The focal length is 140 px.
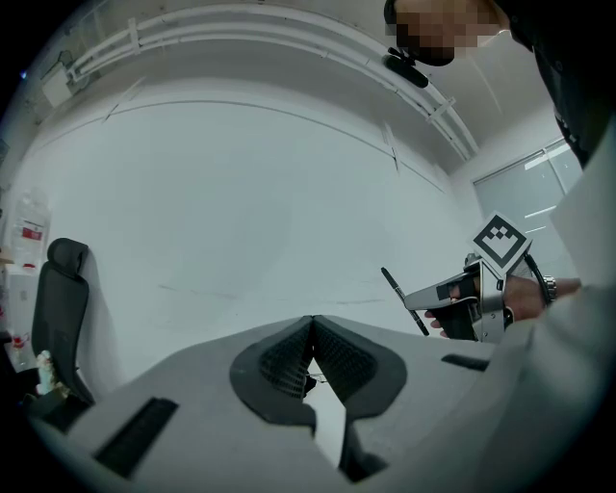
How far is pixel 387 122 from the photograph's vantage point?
50.30 inches

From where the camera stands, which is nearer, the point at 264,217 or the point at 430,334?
the point at 264,217

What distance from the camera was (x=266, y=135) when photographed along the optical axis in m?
0.692

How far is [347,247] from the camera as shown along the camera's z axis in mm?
708

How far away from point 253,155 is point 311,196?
0.368 m

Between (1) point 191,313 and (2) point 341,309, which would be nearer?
(1) point 191,313

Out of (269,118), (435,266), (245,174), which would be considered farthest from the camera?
(435,266)

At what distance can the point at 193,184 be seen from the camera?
52.6 cm

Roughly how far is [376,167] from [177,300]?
1.371 m

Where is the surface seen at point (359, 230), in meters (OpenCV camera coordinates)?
(0.271, -0.077, 0.754)

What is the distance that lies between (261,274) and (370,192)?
78.6 cm

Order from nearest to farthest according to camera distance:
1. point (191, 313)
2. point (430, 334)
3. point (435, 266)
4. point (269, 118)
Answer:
point (191, 313)
point (269, 118)
point (430, 334)
point (435, 266)

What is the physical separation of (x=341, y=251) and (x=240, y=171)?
617 mm

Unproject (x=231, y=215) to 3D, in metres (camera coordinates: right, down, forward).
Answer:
(-0.325, -0.125, 0.562)

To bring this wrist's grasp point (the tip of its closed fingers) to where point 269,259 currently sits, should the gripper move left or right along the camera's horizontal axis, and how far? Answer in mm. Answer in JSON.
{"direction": "left", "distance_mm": 170}

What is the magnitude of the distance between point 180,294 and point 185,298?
0.081ft

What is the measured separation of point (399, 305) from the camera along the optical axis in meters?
0.752

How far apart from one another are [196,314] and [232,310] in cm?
14.4

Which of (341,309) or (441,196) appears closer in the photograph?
(341,309)

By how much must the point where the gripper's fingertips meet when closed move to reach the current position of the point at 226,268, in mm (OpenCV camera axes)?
(-328, 37, 408)

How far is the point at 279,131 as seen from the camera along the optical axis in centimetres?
72.7

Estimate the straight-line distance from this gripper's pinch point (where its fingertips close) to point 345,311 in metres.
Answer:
0.607

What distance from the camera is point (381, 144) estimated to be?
3.385 ft

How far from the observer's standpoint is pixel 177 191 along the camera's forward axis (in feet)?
1.626

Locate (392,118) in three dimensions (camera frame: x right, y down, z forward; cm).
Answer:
(107.4, -163.2, 137.0)

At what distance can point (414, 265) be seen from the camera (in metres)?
0.858

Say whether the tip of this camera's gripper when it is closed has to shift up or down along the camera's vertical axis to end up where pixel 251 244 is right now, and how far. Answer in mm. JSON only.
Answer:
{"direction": "up", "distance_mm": 57}
